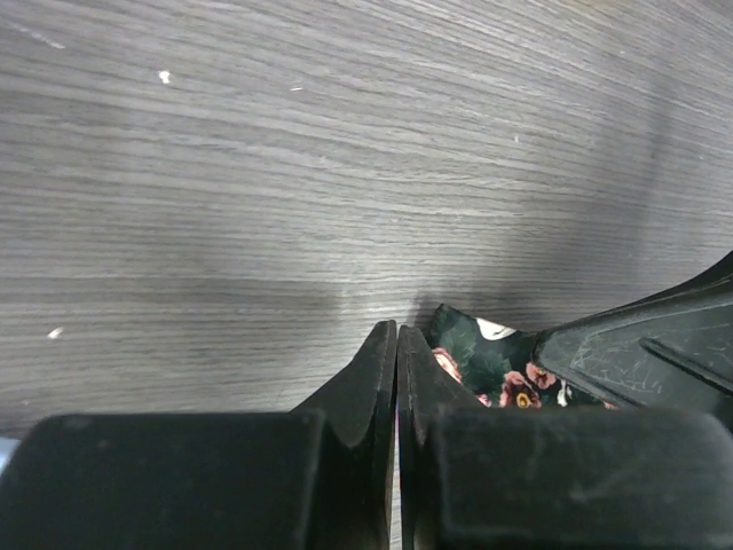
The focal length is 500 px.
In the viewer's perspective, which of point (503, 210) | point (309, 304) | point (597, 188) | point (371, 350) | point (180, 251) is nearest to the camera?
point (371, 350)

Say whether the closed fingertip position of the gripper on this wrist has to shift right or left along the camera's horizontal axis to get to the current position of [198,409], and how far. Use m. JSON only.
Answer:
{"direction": "left", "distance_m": 0.058}

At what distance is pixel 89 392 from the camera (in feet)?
0.452

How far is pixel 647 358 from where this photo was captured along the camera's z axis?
16.0 centimetres

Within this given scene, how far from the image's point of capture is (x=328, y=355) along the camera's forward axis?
0.169 metres

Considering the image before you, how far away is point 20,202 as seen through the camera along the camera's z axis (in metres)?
0.125

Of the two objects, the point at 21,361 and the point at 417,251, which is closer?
the point at 21,361

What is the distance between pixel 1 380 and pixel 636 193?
258mm

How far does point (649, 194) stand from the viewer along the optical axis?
241mm

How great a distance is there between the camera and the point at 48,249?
129mm

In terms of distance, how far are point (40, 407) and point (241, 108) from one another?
0.316 feet

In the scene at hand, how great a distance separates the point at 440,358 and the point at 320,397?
90mm

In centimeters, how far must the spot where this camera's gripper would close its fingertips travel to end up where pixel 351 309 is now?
2.6

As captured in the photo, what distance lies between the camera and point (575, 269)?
22.3cm

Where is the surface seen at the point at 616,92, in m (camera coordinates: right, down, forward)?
(0.116, -0.085, 0.220)

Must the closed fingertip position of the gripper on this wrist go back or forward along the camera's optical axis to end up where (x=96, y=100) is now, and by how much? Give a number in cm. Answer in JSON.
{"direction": "back", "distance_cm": 2.0}

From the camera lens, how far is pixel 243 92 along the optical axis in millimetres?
145

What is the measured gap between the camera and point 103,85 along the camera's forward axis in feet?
0.425

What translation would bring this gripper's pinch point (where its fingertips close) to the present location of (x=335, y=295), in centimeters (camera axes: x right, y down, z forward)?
(-1.8, -1.2, 1.8)

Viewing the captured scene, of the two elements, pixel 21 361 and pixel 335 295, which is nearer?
pixel 21 361

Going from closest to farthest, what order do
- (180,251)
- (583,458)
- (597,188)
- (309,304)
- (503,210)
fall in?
(583,458), (180,251), (309,304), (503,210), (597,188)

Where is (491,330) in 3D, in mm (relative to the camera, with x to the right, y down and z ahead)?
(46, 20, 178)

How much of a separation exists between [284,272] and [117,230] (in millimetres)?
48

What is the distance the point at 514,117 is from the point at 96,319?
16.1 cm

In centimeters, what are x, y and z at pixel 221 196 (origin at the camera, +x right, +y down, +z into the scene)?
(-4.2, -2.3, 14.7)

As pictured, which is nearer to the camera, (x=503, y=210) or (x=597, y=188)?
(x=503, y=210)

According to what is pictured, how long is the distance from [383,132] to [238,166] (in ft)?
0.165
